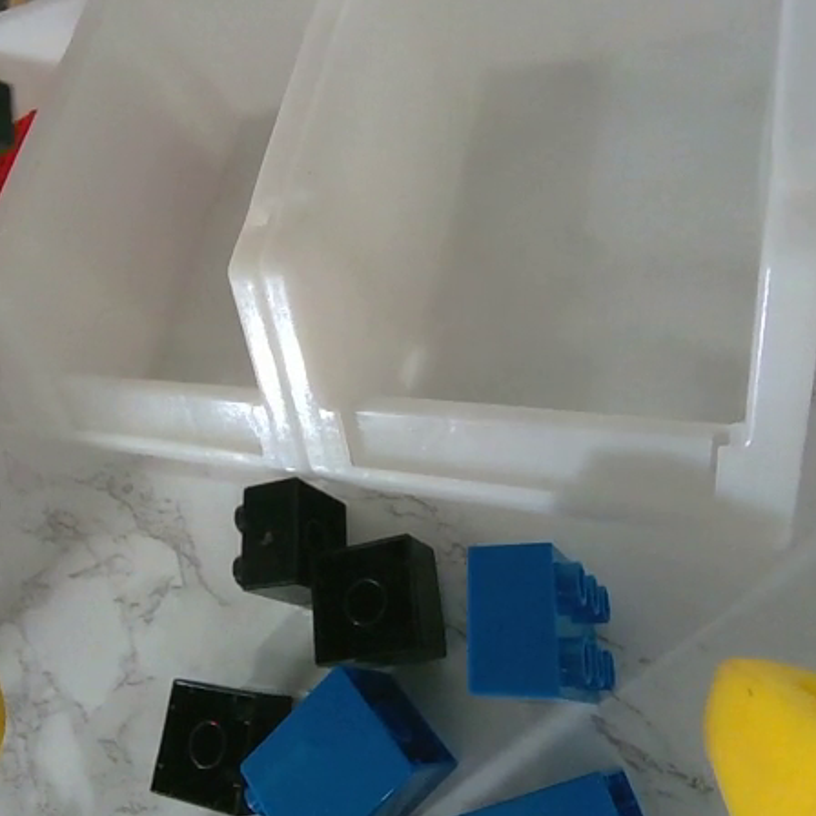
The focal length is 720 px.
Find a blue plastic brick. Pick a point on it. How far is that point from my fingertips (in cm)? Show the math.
Where the fingertips would meet: at (353, 694), depth ~ 9.3 cm
Blue plastic brick: at (538, 607), depth ~ 15.1 cm
Forward = object depth - fingertip depth = 15.1 - 9.3 = 5.8 cm
Right of the fingertips ~ 3.9 cm
Down from the fingertips ~ 0.4 cm
Straight-line distance = sqrt(forward**2 + right**2 + down**2) = sqrt(5.8**2 + 3.9**2 + 0.4**2) = 7.0 cm
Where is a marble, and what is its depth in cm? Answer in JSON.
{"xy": [77, 561], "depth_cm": 28.5}
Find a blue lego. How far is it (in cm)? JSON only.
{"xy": [591, 811], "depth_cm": 14.6}
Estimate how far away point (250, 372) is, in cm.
27.4
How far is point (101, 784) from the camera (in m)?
0.242
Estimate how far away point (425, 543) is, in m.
0.219
